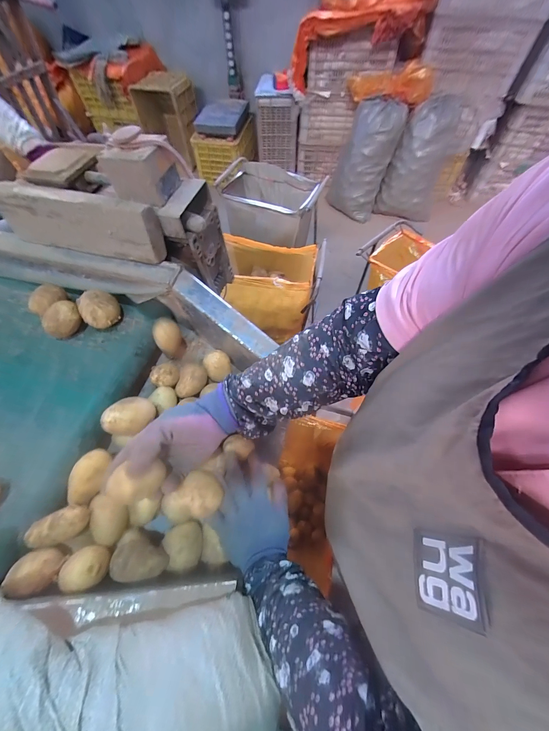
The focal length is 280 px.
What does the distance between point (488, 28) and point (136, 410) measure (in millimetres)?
2106

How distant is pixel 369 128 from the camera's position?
4.980 feet

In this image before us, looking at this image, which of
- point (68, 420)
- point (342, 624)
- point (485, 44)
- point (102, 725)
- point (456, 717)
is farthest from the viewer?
point (485, 44)

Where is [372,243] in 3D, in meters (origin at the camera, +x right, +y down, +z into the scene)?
(0.288, -0.360, 0.819)

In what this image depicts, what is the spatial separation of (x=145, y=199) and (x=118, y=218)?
0.173ft

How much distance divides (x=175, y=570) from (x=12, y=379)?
0.35 meters

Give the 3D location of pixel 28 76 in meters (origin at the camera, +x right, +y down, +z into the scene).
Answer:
(-1.460, -1.712, 1.651)

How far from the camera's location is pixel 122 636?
9.72 inches

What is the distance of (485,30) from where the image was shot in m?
1.25

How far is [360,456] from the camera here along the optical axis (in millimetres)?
277

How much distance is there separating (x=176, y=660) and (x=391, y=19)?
2.24 m

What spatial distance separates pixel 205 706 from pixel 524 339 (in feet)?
1.15

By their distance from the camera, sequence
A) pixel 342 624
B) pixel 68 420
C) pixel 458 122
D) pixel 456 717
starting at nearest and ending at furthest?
pixel 456 717
pixel 342 624
pixel 68 420
pixel 458 122

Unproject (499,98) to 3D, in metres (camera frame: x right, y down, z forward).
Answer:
(1.188, -1.414, 1.473)

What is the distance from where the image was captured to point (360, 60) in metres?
1.52

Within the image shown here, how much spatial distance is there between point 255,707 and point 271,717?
0.077 feet

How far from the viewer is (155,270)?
0.45 meters

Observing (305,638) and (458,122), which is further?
(458,122)

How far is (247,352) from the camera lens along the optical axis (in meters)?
0.45

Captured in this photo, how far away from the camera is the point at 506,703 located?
0.376ft

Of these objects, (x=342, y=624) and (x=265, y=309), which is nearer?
(x=342, y=624)

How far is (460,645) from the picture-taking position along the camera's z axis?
13.6 cm
